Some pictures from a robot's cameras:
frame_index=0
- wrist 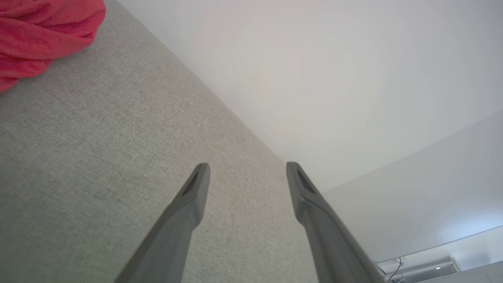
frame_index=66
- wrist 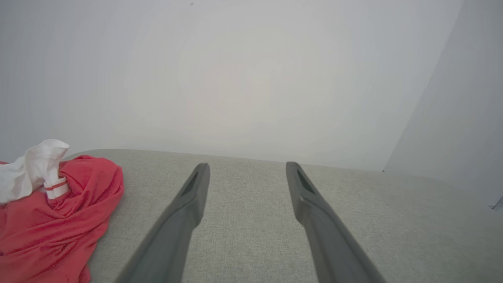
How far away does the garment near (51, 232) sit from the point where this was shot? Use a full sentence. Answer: The depth of the garment near (51, 232) is 0.190 metres.
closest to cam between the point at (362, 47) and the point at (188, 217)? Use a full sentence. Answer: Of the point at (362, 47) and the point at (188, 217), nearest the camera position is the point at (188, 217).
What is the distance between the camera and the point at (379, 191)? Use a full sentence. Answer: From where the picture was taken, the point at (379, 191) is about 0.363 metres away.
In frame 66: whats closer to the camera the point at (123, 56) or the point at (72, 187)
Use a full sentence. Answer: Between the point at (123, 56) and the point at (72, 187), the one more in the foreground is the point at (72, 187).
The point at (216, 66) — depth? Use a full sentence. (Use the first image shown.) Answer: The depth of the point at (216, 66) is 0.530 metres.
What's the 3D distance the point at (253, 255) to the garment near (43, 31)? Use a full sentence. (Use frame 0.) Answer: The actual distance between the point at (253, 255) and the garment near (43, 31) is close to 0.281 metres.
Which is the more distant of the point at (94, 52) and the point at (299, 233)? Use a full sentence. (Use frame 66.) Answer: From the camera's viewpoint, the farther of the point at (94, 52) and the point at (299, 233) is the point at (94, 52).
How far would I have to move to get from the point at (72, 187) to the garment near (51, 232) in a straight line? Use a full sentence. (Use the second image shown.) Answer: The point at (72, 187) and the garment near (51, 232) sit about 0.052 metres from each other.
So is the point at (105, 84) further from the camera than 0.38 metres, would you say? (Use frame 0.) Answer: No
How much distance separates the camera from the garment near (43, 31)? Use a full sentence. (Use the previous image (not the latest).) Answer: From where the picture was taken, the garment near (43, 31) is about 0.131 metres away.
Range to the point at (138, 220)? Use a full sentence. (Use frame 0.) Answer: The picture puts the point at (138, 220) at a depth of 0.158 metres.
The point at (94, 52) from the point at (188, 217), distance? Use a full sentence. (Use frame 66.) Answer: The point at (188, 217) lies at a distance from the point at (94, 52) of about 0.602 metres.
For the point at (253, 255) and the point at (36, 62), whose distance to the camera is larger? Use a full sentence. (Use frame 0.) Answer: Of the pair the point at (253, 255) and the point at (36, 62), the one farther out is the point at (253, 255).
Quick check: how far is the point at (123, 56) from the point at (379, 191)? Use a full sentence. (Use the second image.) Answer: The direct distance between the point at (123, 56) and the point at (379, 191) works out to 0.664 metres.
